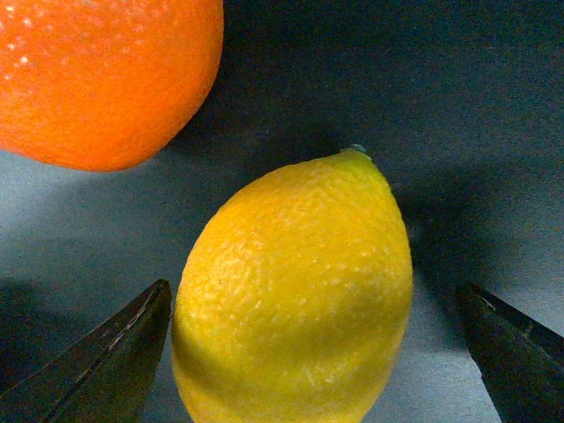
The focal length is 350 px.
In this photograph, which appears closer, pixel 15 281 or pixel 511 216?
pixel 511 216

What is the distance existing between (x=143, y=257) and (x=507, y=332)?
0.134 meters

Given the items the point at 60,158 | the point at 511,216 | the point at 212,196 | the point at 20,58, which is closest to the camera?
the point at 20,58

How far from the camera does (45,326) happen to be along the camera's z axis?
16.3 cm

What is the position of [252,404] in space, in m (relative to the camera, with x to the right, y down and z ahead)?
(-0.006, 0.040, 0.075)

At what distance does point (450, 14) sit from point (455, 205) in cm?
6.7

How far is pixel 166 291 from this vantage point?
97 mm

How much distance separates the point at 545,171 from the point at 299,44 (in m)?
0.098

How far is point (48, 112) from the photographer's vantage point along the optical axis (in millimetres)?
78

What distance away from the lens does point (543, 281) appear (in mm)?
117

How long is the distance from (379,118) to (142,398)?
11.6 centimetres

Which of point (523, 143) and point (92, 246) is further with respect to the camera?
point (92, 246)

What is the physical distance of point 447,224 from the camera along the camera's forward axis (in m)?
0.124

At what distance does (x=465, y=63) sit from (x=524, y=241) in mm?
65

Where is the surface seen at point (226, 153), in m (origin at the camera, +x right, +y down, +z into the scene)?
(-0.022, -0.025, 0.142)

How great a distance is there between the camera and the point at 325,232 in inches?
3.00

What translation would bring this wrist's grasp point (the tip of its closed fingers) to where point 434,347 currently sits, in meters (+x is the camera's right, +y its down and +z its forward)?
(0.048, 0.025, 0.026)

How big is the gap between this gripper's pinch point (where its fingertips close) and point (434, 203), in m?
0.060

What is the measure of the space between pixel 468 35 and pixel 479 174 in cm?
4.9

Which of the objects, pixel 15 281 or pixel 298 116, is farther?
pixel 15 281

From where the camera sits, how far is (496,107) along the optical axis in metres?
0.122

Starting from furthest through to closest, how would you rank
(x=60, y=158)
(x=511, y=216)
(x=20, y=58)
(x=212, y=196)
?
(x=212, y=196) > (x=511, y=216) > (x=60, y=158) > (x=20, y=58)

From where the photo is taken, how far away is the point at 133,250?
6.05 inches

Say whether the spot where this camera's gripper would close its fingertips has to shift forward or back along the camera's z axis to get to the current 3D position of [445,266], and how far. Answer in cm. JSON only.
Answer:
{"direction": "forward", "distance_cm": 2.4}

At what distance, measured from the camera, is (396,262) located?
82 mm

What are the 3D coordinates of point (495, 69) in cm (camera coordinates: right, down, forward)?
(7.5, -5.1, 12.1)

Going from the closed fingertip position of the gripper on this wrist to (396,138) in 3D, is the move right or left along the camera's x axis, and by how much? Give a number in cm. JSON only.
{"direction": "right", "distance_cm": 3.4}
